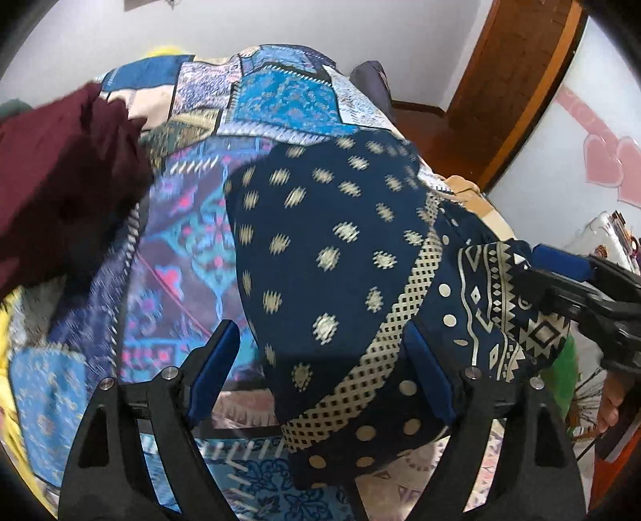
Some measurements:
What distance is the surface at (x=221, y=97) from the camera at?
Maybe 376mm.
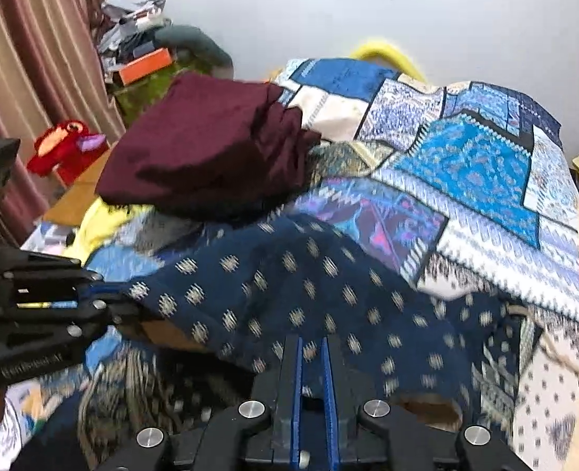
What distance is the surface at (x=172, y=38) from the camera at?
Maybe 1412mm.
